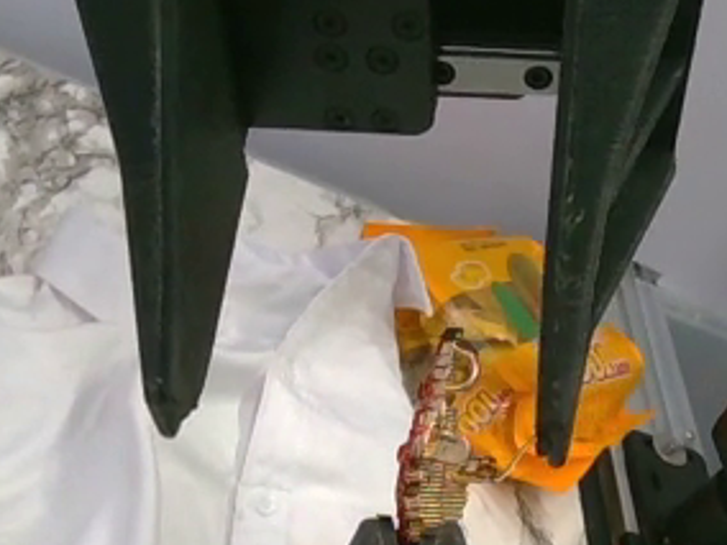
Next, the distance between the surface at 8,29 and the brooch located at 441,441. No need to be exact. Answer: 66 cm.
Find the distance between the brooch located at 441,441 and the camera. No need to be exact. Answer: 15 cm.
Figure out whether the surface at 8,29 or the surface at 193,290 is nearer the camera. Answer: The surface at 193,290.
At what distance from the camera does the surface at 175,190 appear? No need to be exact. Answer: 16 cm.
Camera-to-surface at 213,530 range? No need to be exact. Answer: 46 cm.
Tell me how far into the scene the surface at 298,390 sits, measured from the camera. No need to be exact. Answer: 52 cm.
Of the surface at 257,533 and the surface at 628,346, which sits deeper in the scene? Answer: The surface at 628,346.
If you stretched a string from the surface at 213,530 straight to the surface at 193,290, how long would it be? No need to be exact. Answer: 32 cm.
